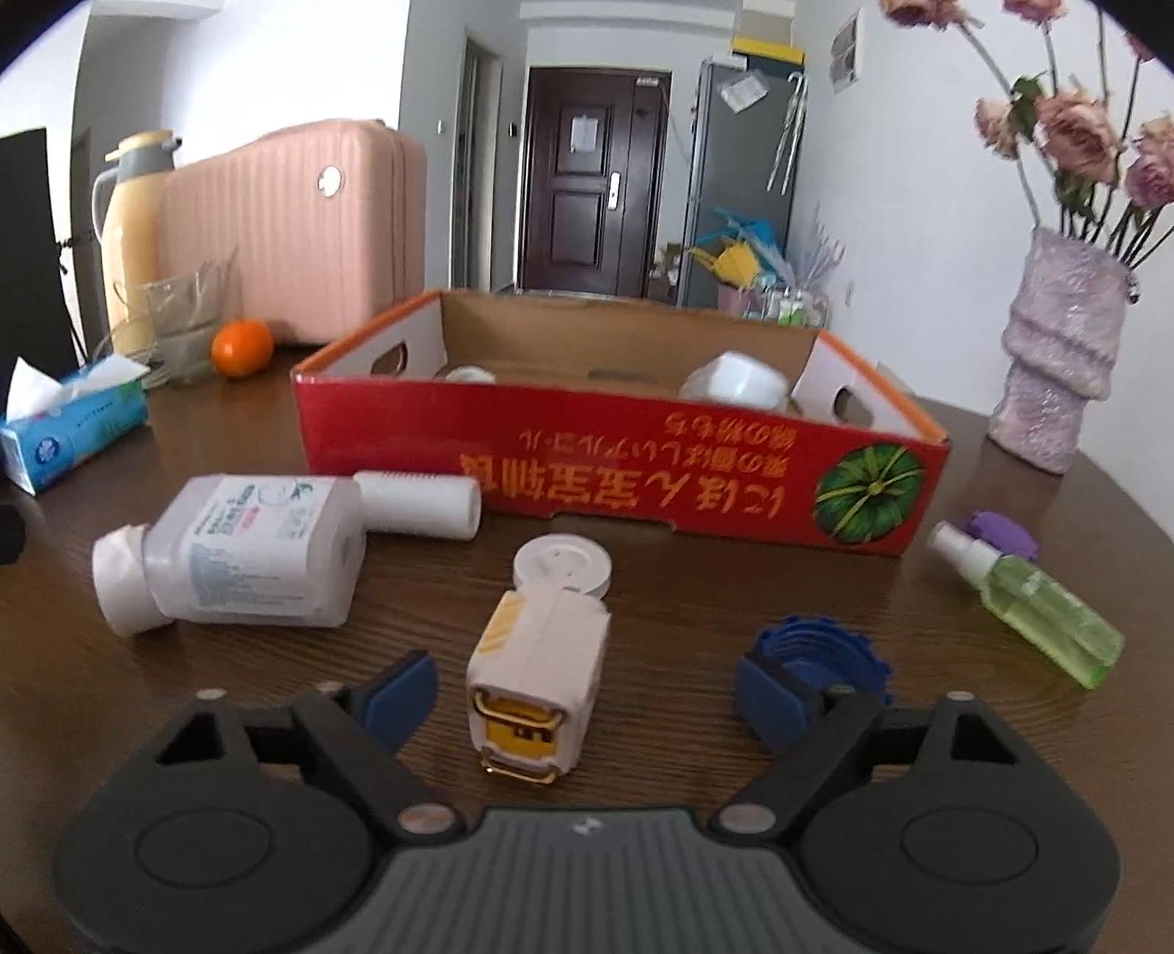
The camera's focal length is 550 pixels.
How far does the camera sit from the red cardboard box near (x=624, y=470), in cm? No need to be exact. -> around 25 cm
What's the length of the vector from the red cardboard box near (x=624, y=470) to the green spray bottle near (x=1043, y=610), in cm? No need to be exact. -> around 22 cm
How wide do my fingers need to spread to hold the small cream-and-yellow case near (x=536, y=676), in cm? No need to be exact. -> around 4 cm
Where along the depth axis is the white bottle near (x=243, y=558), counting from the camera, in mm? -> around 169 mm
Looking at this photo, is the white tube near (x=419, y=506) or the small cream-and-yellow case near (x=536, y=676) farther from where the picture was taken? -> the white tube
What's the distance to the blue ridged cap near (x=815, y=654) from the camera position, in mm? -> around 186 mm
